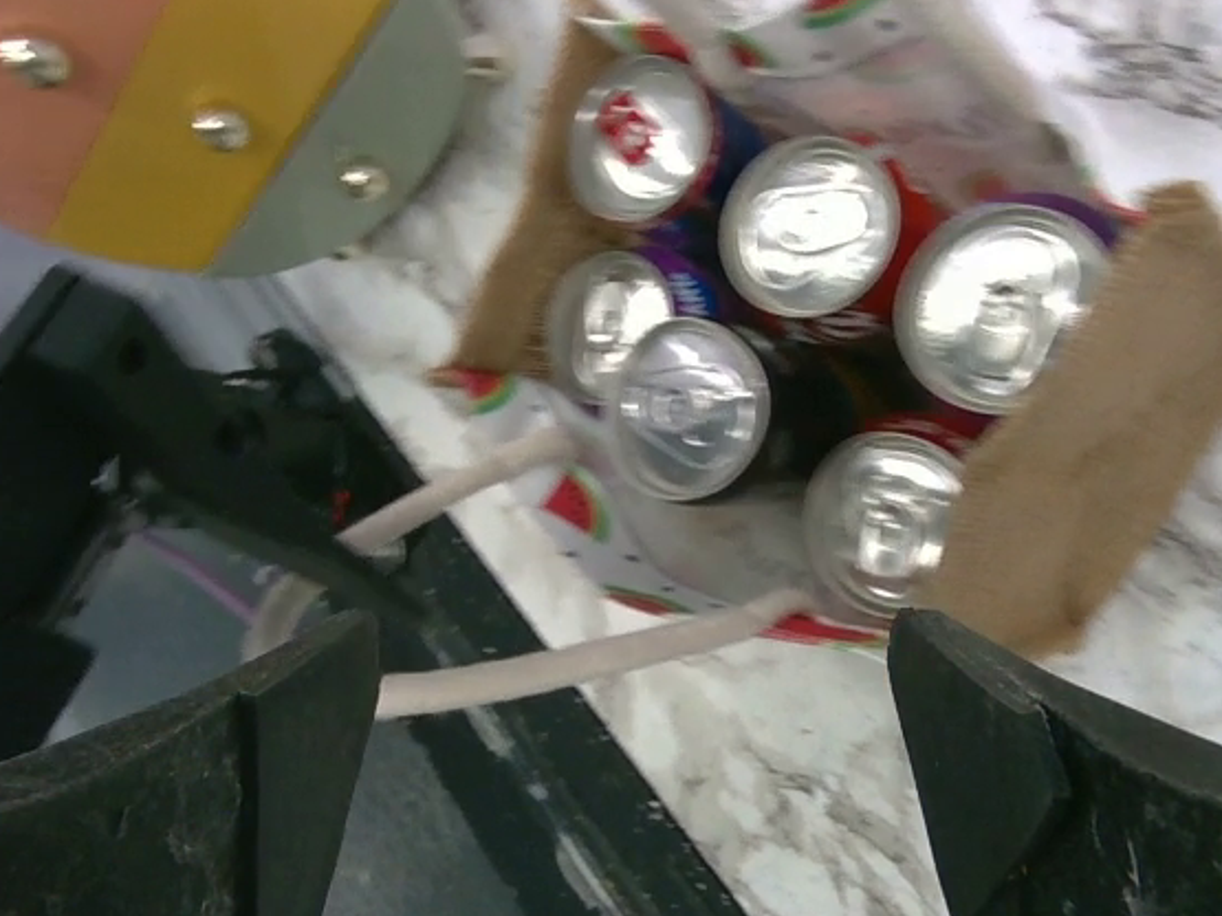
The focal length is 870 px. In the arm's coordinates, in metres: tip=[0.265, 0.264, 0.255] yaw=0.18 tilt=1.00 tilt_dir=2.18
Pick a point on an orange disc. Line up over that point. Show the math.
Orange disc: pixel (175, 91)
Going straight down, the gripper lands at: (874, 573)
Error right in the image ≈ -0.303 m
Error up in the image ≈ 0.206 m
Image right, in the arm's axes = (cos(yaw), sin(yaw)) = (cos(0.18), sin(0.18)) = (0.984, 0.179)
Image up, in the arm's axes = (-sin(yaw), cos(yaw)) = (-0.179, 0.984)
Move = error right × image right + error up × image up = -0.303 × (0.984, 0.179) + 0.206 × (-0.179, 0.984) = (-0.335, 0.148) m
New position = tip + move = (0.265, 0.264) + (-0.335, 0.148) = (-0.070, 0.412) m
Length of the move = √((-0.335)² + 0.148²) = 0.366 m
Lined up before the move (within 0.02 m)? 0.366 ≥ 0.02, so no
